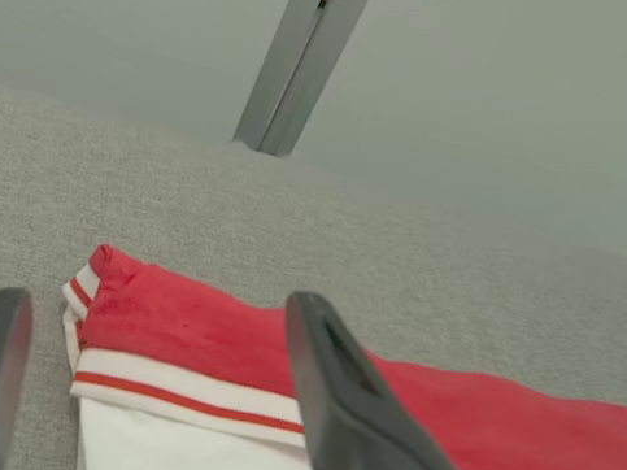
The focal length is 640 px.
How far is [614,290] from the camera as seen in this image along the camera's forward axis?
0.490m

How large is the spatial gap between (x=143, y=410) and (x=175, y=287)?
47 mm

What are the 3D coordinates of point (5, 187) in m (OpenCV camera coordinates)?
(-0.143, -0.024, 0.276)

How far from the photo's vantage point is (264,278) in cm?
30.7

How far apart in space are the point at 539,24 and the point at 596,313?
16.73 inches

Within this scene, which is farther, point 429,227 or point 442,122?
point 442,122

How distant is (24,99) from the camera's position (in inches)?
14.71

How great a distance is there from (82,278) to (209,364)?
5.9cm

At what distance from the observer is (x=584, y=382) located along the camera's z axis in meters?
0.357

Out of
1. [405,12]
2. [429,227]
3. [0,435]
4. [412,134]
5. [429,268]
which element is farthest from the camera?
[412,134]

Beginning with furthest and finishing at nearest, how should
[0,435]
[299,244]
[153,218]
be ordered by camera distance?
[299,244] > [153,218] > [0,435]

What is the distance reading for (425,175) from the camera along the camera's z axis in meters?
0.843

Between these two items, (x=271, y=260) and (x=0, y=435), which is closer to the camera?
(x=0, y=435)

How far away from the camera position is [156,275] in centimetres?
21.9

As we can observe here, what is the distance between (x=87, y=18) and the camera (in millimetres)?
640

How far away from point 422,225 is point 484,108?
40.0 cm

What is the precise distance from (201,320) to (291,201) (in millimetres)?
184

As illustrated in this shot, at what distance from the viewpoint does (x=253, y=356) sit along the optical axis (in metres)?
0.220

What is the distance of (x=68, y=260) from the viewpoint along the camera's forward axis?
25.4 cm

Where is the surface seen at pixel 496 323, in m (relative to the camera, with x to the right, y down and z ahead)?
(0.093, 0.048, 0.367)

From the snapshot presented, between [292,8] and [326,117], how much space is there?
134 millimetres

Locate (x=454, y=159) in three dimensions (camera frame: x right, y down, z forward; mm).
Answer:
(162, -90, 837)

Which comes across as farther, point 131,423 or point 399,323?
point 399,323
